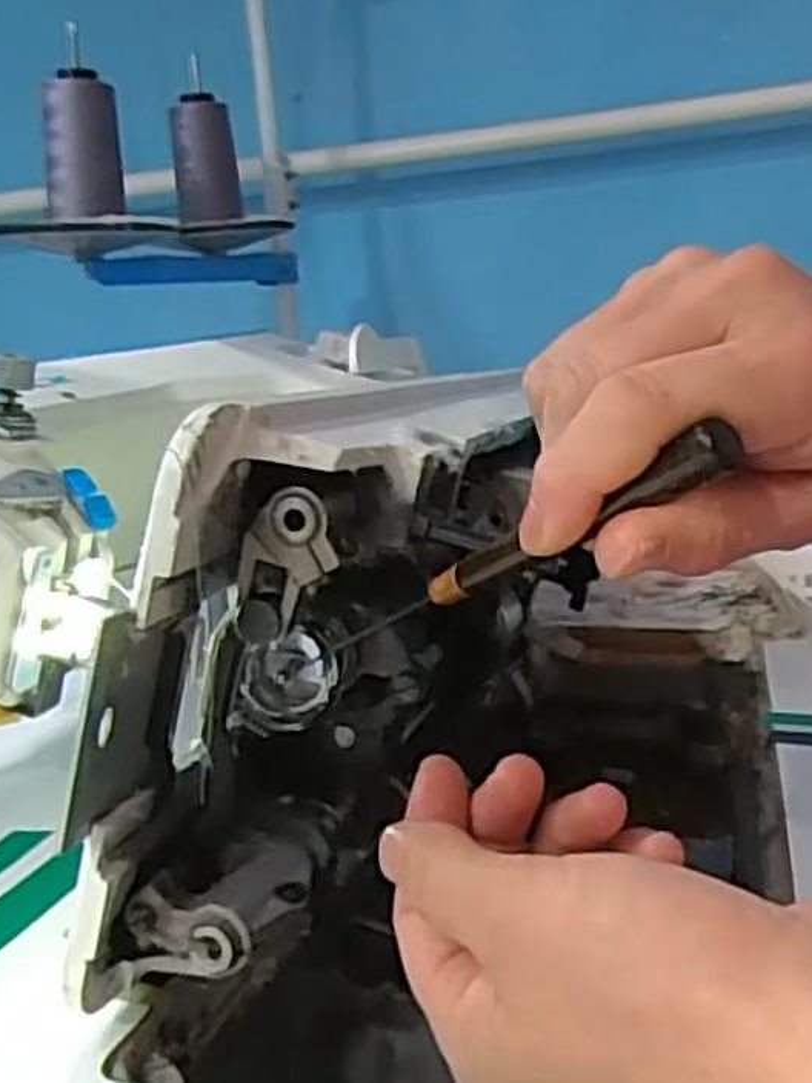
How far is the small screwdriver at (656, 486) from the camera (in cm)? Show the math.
Opposite edges: (333, 645), (742, 442)
Physical size across the view ≈ 11.2 cm
Size in pixels = √((742 - 333)² + (645 - 442)²) = 457 px
Focal length ≈ 1040 px
Depth = focal length × physical size / size in pixels = 1040 × 11.2 / 457 = 25.5 cm
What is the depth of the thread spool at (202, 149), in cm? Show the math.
Opposite edges: (199, 92), (212, 223)
Physical size across the view ≈ 10.3 cm
Size in pixels = √((212 - 199)² + (223 - 92)²) = 132 px
Depth = focal length × physical size / size in pixels = 1040 × 10.3 / 132 = 81.2 cm
